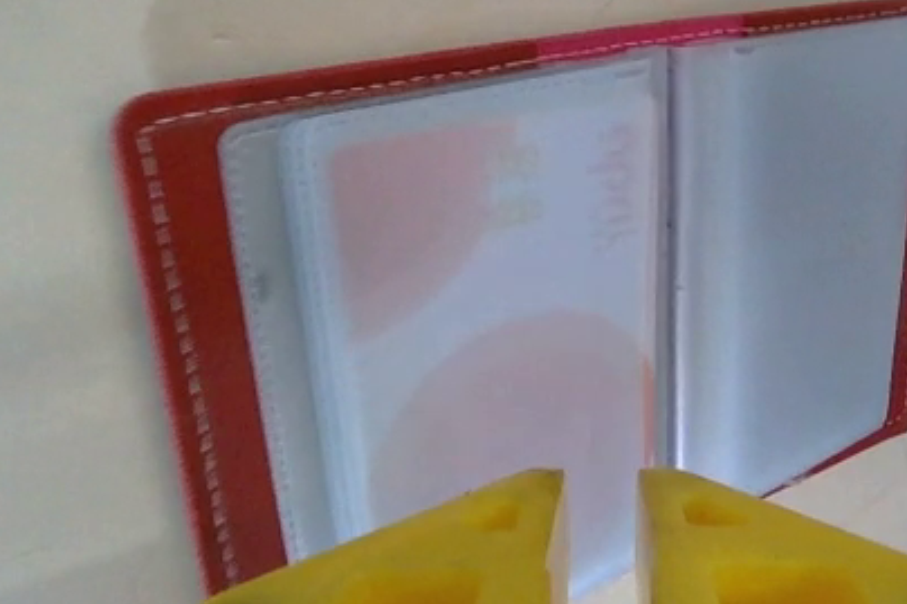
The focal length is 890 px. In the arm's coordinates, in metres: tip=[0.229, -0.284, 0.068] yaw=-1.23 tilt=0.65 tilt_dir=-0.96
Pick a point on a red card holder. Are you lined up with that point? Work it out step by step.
Red card holder: at (169, 131)
Going straight down, the gripper lands at: (427, 365)
Gap right in the picture ~ -0.028 m
Gap up in the picture ~ 0.038 m
Picture right, in the arm's axes = (cos(yaw), sin(yaw)) = (cos(-1.23), sin(-1.23)) = (0.334, -0.942)
Picture up, in the arm's axes = (-sin(yaw), cos(yaw)) = (0.942, 0.334)
Move = gap right * picture right + gap up * picture up = -0.028 * (0.334, -0.942) + 0.038 * (0.942, 0.334) = (0.026, 0.039) m
New position = tip + move = (0.229, -0.284) + (0.026, 0.039) = (0.255, -0.245) m
Length of the move = sqrt(0.026**2 + 0.039**2) = 0.047 m
Lined up (within 0.02 m)? 0.047 >= 0.02, so no
